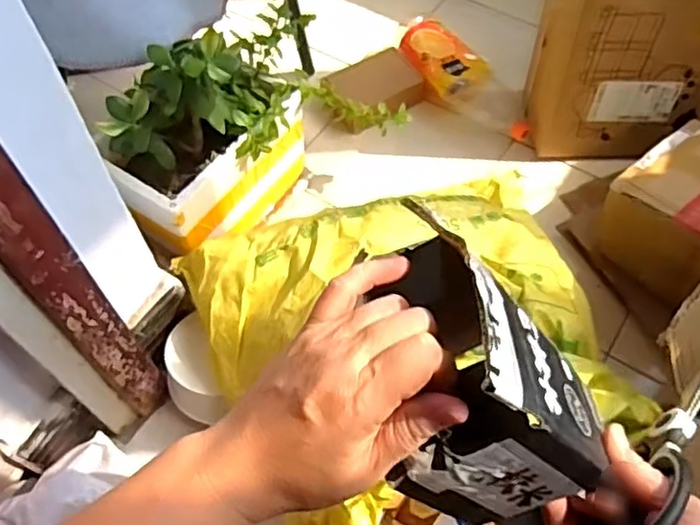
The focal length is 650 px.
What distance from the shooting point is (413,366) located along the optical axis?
27.7 cm

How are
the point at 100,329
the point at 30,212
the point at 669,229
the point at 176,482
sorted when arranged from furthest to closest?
the point at 669,229, the point at 100,329, the point at 30,212, the point at 176,482

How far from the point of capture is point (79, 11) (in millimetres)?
758

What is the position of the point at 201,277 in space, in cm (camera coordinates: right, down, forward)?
(-20.0, 2.0, 87.4)

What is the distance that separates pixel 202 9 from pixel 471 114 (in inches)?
20.25

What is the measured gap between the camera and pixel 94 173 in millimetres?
656

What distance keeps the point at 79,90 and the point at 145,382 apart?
67.2cm

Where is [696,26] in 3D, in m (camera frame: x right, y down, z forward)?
(0.496, -0.338, 0.951)

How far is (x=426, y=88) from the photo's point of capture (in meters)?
1.201

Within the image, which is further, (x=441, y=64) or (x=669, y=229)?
(x=441, y=64)

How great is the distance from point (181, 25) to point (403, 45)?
465 millimetres

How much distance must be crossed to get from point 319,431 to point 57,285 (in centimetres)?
43.6

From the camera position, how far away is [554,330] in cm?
72.0

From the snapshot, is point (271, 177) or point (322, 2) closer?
point (271, 177)

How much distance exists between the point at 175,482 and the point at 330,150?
949 millimetres

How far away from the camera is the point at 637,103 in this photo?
1.055 meters

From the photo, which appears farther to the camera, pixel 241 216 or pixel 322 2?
pixel 322 2

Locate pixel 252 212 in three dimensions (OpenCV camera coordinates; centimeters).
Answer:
(-15.4, -7.9, 102.9)

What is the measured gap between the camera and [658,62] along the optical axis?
0.999m

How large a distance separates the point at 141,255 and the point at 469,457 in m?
0.598

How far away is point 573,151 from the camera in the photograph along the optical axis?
44.49 inches

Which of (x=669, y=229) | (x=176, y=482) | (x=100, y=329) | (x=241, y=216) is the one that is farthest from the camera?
(x=241, y=216)

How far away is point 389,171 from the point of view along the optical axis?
3.838 feet
